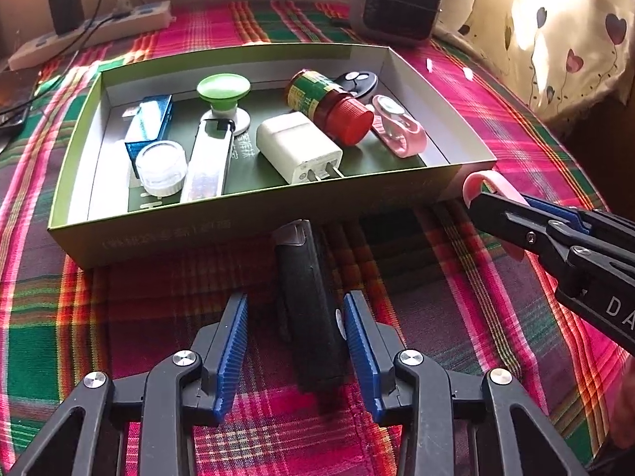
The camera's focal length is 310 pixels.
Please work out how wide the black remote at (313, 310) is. 0.8 inches
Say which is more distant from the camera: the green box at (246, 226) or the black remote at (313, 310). the green box
